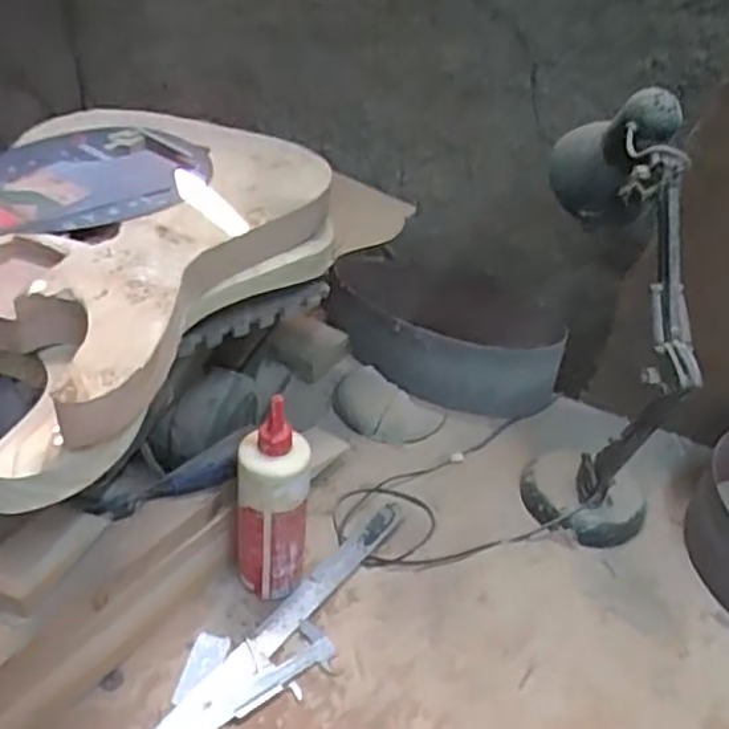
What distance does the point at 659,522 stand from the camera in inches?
34.92

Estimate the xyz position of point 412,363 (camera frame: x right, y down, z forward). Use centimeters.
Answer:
(6.5, -0.1, 102.6)

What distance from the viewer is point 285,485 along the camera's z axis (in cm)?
67.9

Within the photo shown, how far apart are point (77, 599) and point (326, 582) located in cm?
25.6

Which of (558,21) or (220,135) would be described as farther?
(558,21)

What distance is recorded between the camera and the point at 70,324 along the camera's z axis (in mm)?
550

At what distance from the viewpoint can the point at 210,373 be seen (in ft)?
2.741

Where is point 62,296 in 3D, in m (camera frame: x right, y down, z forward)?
(-0.211, -0.048, 0.536)

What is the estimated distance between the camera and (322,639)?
73.9cm

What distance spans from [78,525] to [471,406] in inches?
21.13

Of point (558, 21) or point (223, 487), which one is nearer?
point (223, 487)

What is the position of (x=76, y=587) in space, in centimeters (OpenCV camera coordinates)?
(-24.1, 18.6, 63.8)

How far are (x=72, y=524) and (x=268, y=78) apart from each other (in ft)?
2.265

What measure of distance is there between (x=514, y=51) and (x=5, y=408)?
2.440ft

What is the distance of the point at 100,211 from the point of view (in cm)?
61.9

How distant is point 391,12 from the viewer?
100.6 centimetres

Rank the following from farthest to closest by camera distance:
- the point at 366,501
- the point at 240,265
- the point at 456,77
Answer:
1. the point at 456,77
2. the point at 366,501
3. the point at 240,265

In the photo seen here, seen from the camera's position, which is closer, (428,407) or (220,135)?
(220,135)

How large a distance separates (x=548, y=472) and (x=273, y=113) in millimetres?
642

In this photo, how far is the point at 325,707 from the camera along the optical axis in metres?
0.690

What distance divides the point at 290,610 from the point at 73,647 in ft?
0.685

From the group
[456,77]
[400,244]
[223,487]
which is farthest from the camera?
[400,244]

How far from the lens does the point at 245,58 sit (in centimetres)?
106.0
